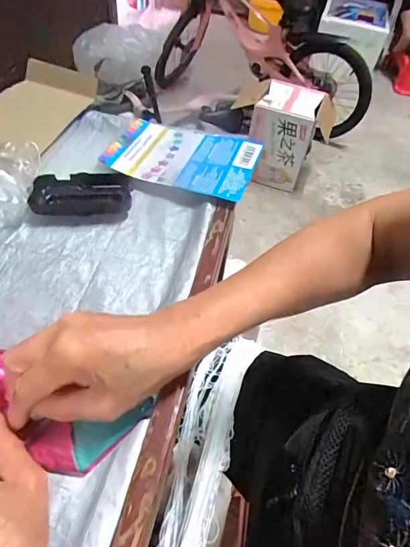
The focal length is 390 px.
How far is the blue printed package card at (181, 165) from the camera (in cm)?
48.9
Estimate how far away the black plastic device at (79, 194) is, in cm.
44.8
